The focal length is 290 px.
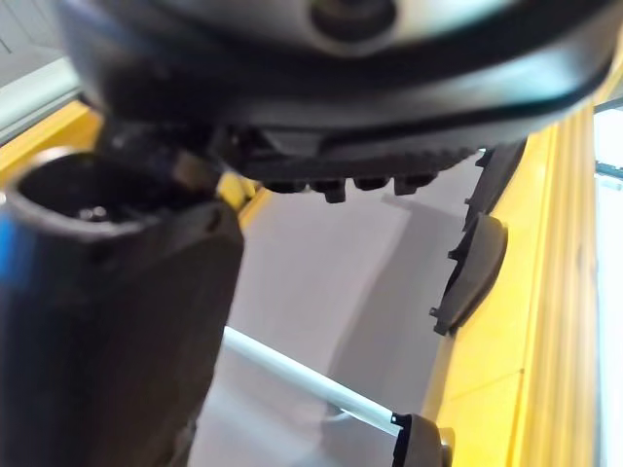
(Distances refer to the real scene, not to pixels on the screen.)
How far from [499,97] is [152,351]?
0.08 metres

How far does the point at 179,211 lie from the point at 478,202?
674 mm

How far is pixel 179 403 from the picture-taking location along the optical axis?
6.9cm

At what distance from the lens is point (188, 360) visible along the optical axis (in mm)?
68

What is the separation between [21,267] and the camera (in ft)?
0.14

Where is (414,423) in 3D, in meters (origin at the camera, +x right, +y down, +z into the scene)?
(0.102, 0.195, 0.318)

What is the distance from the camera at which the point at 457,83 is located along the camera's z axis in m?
0.05

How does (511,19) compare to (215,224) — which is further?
(215,224)

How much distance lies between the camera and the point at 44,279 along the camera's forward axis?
0.144ft

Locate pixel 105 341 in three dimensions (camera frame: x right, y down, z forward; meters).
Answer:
(-0.036, 0.017, 0.050)

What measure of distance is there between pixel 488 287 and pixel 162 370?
0.40 metres

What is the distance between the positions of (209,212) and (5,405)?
1.86 inches

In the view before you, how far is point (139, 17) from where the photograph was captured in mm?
44

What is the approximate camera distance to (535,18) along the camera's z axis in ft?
0.13

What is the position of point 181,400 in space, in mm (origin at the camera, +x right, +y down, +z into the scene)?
(-32, 37, 69)

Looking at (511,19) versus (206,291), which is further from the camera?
(206,291)

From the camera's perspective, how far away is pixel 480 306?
40.6 centimetres

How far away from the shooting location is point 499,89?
0.158 feet

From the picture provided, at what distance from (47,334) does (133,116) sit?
3.9 cm

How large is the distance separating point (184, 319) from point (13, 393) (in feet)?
0.09
